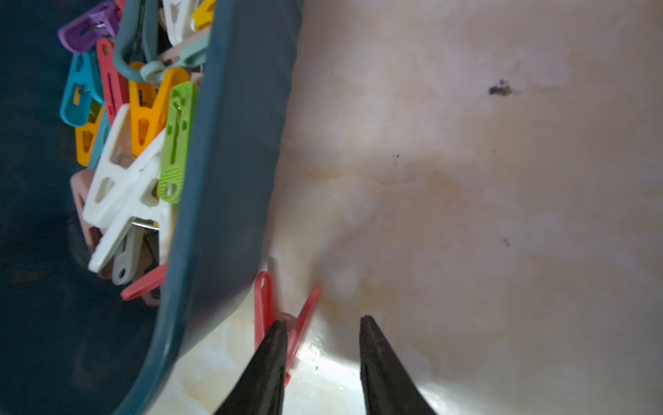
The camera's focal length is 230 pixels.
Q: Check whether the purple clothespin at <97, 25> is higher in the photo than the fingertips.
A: yes
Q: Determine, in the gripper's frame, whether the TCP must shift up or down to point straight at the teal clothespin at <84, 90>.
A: up
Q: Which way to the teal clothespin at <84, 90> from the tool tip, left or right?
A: left
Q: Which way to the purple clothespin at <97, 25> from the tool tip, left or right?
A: left
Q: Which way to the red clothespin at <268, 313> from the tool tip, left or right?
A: left
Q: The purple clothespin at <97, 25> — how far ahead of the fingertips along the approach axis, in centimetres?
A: 9.9 cm
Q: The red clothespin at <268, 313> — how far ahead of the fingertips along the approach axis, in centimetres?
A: 1.9 cm
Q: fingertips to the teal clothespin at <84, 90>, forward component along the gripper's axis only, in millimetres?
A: 86 mm
